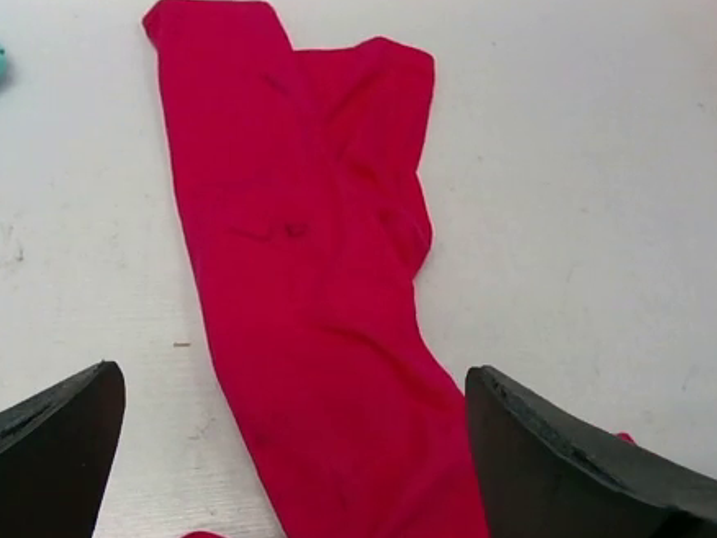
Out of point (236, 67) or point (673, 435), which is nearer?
point (673, 435)

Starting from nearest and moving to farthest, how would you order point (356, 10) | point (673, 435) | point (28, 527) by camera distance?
point (28, 527) < point (673, 435) < point (356, 10)

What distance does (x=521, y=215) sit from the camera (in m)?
0.48

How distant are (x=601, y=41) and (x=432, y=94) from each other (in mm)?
177

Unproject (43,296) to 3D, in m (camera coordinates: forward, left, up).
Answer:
(0.392, 0.199, -0.017)

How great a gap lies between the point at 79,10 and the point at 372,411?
403 mm

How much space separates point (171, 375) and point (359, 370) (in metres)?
0.11

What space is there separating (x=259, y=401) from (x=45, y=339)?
141 mm

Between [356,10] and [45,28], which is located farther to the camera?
[356,10]

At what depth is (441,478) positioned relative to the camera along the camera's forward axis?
14.41 inches

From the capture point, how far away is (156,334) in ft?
1.28

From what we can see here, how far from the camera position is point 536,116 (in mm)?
530

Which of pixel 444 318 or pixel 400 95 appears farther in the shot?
pixel 400 95

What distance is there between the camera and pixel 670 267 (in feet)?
1.55

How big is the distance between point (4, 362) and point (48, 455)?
1.016 ft

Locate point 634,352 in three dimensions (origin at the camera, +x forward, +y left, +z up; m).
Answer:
(0.435, -0.182, -0.056)

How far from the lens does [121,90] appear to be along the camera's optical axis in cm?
48.4

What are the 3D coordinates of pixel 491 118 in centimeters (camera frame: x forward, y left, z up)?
(52.2, -10.4, 11.8)

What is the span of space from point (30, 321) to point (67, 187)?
103 mm

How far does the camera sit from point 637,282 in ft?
1.52

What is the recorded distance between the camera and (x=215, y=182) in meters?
0.44

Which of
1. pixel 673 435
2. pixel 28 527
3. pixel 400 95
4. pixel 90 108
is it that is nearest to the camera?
pixel 28 527

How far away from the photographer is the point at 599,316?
1.459 ft
